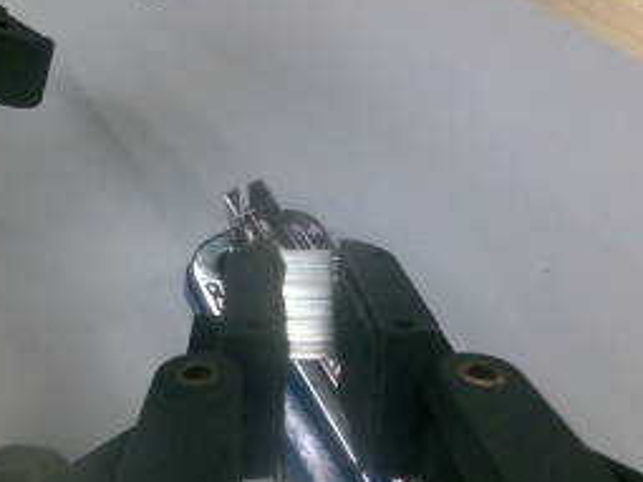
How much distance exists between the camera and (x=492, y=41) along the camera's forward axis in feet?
1.06

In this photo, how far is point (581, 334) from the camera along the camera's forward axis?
0.20 meters

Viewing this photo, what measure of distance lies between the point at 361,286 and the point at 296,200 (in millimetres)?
159

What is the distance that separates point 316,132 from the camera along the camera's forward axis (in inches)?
10.66

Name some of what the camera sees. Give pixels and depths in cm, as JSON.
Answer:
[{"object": "stapler", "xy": [341, 468], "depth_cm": 15.6}]

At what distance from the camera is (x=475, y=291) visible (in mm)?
213

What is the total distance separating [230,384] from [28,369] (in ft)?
0.51

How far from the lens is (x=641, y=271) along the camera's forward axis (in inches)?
8.72

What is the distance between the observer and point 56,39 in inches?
12.79

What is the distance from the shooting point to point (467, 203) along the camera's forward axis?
0.24 metres

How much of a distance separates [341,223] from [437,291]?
0.159 ft

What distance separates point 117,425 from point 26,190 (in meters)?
0.13

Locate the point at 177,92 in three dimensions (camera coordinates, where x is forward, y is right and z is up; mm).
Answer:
(291, -78, 81)

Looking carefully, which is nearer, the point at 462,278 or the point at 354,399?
the point at 354,399

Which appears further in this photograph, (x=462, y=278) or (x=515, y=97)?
(x=515, y=97)

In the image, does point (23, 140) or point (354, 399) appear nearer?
point (354, 399)

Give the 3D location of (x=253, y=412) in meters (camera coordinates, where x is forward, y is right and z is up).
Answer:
(0.074, -0.009, -0.024)

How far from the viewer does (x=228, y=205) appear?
9.12 inches
